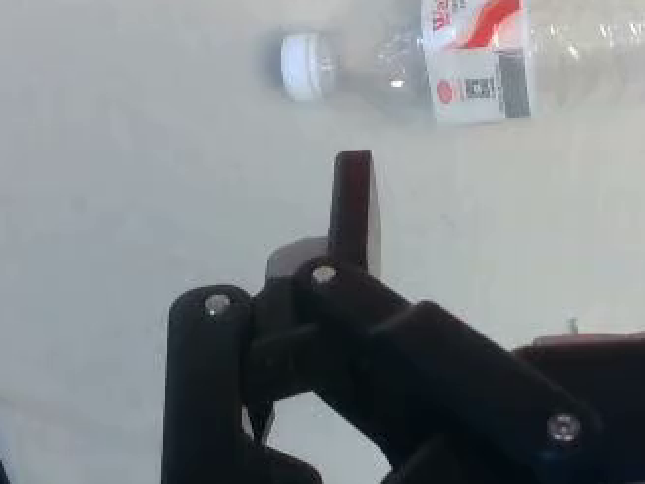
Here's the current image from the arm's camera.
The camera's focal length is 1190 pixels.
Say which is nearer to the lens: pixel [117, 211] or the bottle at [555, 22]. Going with the bottle at [555, 22].
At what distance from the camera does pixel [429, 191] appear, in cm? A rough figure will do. About 66 cm from the camera.
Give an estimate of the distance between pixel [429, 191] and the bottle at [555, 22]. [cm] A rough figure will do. roughly 15 cm
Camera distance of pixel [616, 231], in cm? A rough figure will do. Close to 67 cm.
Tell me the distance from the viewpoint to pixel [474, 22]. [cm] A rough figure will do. Somewhere near 55 cm.
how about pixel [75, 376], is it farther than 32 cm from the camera Yep.
